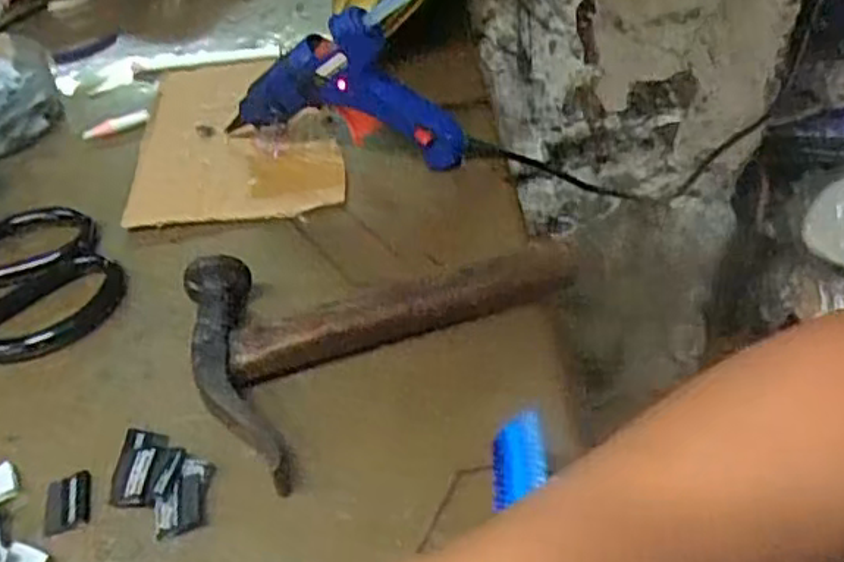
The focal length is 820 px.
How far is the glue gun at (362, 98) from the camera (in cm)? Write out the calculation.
Edges: (239, 101), (467, 145)
Actual size: about 13.3 cm
Apparent size = sqrt((467 - 239)^2 + (145 - 101)^2) = 232 px
Depth = focal length * actual size / apparent size = 820 * 13.3 / 232 = 47.0 cm
